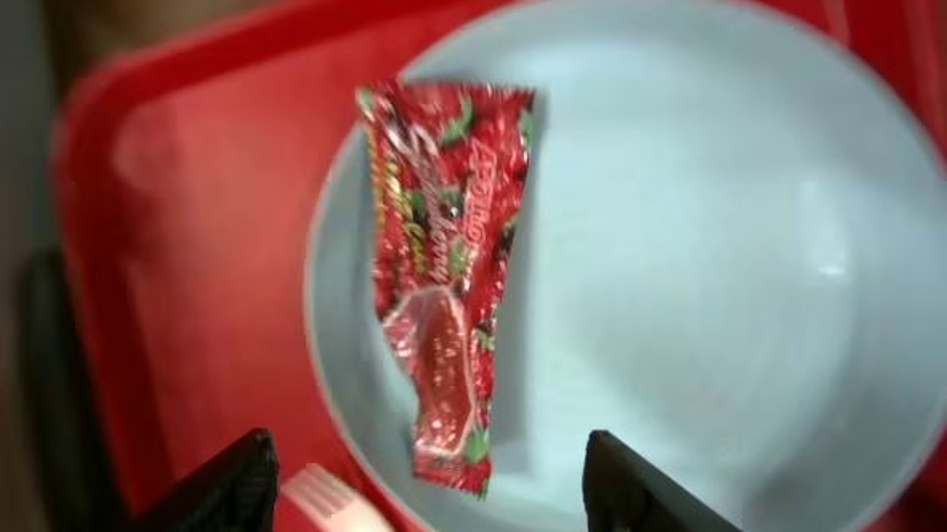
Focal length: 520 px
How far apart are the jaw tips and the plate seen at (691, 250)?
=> 11.1 cm in a straight line.
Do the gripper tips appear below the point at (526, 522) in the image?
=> No.
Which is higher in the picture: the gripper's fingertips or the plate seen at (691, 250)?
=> The plate seen at (691, 250) is higher in the picture.
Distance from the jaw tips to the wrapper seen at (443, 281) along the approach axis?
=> That'd be 8.3 cm.
